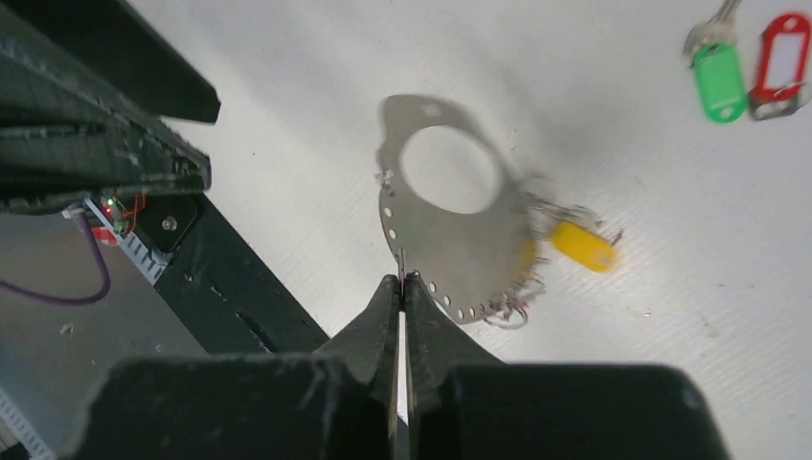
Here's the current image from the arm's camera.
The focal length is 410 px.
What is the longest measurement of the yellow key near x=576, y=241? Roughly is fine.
5 cm
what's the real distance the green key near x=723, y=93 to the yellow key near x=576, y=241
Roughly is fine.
12 cm
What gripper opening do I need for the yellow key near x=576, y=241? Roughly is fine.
2 cm
